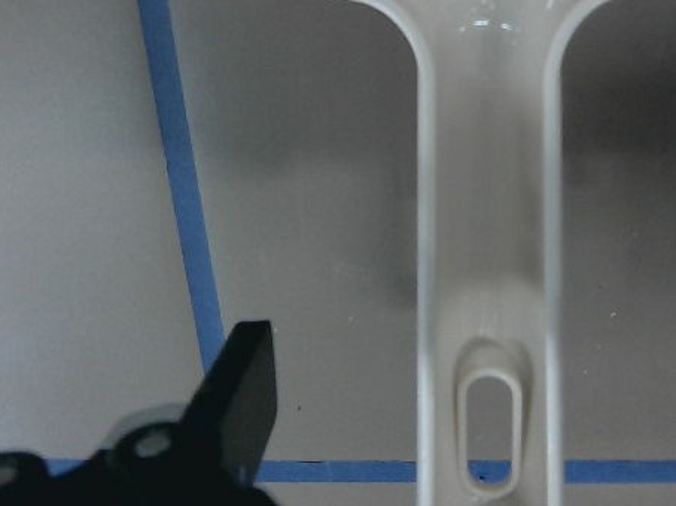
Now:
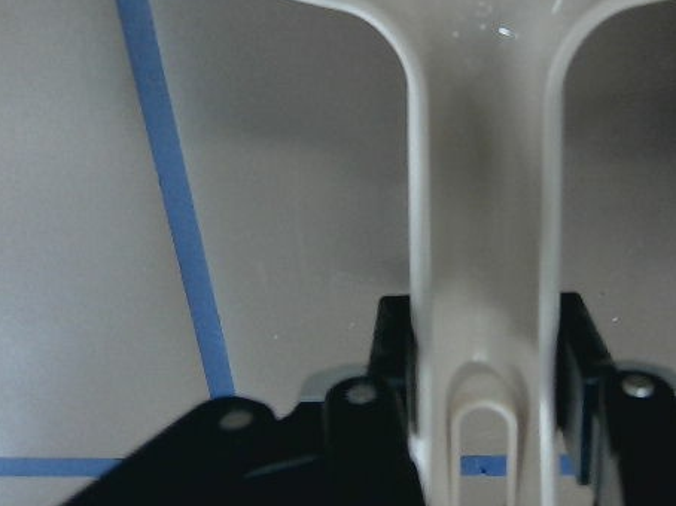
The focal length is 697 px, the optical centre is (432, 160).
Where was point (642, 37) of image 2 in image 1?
[634, 30]
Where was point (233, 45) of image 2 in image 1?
[243, 34]
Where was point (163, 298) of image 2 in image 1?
[164, 288]
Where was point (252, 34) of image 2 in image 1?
[262, 24]
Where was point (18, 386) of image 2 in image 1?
[17, 379]
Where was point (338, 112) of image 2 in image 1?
[342, 101]
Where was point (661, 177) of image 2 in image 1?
[656, 169]
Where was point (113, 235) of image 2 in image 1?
[120, 223]
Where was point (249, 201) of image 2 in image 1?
[253, 190]
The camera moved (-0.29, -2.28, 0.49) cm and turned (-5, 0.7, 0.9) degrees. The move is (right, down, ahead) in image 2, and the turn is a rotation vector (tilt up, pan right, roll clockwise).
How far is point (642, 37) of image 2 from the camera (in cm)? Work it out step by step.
Same point in image 1: (634, 30)
Lens distortion: small
With the camera's turn undone = (634, 30) rotated by (5, -0.7, -0.9) degrees = (626, -37)
Disparity in y = -37 - 37 = -74 px
Pixels from centre = -37 - 160 = -197 px
Depth = (focal length * move down - pixels from centre * move ahead) / disparity = (697 * (-2.28) - (-197) * 0.49) / (-74) = (-1589.16 - (-96.53)) / (-74) = -1492.63 / (-74) = 20.2 cm
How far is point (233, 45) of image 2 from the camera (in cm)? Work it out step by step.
Same point in image 1: (243, 34)
Lens distortion: small
With the camera's turn undone = (243, 34) rotated by (5, -0.7, -0.9) degrees = (227, -27)
Disparity in y = -27 - 45 = -72 px
Pixels from centre = -27 - 160 = -187 px
Depth = (focal length * move down - pixels from centre * move ahead) / disparity = (697 * (-2.28) - (-187) * 0.49) / (-72) = (-1589.16 - (-91.63)) / (-72) = -1497.53 / (-72) = 20.8 cm
